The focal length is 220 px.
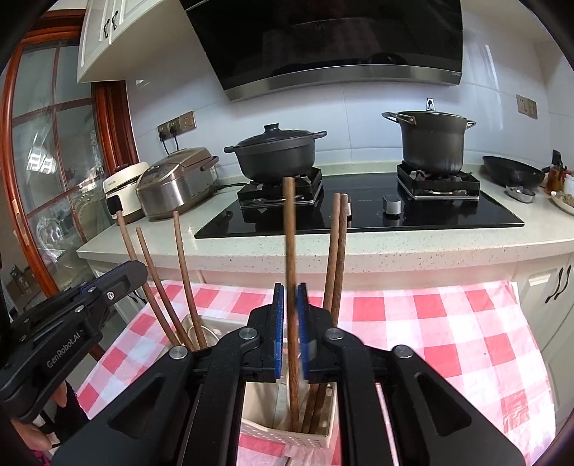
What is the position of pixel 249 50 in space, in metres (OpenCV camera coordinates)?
(-0.132, -0.631, 0.540)

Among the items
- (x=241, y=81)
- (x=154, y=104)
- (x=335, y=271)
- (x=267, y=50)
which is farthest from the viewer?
(x=154, y=104)

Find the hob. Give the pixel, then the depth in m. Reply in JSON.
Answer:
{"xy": [358, 211], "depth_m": 0.468}

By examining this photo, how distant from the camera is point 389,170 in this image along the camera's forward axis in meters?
0.78

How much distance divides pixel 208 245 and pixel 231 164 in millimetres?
620

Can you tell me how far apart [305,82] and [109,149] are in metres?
1.14

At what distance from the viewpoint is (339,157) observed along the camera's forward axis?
0.84 meters

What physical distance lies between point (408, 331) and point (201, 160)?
2.715 feet

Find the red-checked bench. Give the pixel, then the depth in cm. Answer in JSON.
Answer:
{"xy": [448, 322], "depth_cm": 27.3}

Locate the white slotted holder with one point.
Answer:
(287, 435)

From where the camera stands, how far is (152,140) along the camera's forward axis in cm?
98.2

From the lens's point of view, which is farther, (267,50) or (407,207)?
(267,50)

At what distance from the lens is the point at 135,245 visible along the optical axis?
1.849ft

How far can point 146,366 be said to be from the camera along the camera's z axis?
0.29 m

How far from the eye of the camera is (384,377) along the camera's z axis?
0.214 ft

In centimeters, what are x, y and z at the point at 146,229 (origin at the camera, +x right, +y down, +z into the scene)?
(-50.1, -2.7, 66.7)

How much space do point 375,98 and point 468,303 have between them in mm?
763

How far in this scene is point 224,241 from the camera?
465mm

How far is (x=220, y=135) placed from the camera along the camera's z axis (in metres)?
0.90

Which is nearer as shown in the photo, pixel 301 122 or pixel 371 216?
pixel 371 216
